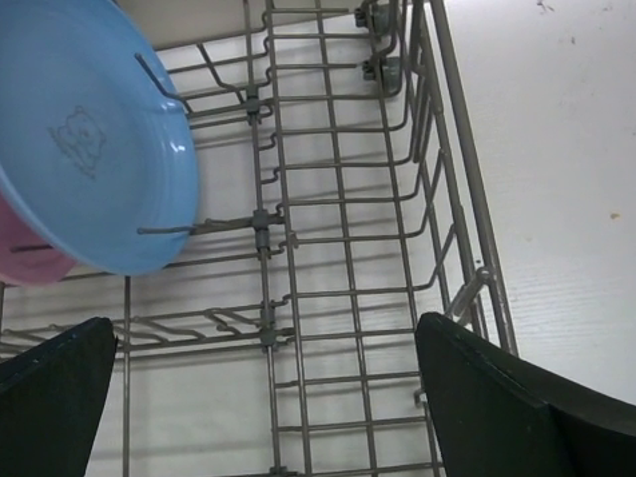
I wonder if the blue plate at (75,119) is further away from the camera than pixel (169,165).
No
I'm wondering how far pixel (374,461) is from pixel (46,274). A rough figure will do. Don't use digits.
Ten inches
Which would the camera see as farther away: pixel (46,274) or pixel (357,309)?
Pixel (357,309)
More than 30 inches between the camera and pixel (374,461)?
No
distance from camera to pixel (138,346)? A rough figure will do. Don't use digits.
Sixteen inches
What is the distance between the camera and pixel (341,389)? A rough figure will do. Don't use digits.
Fifteen inches
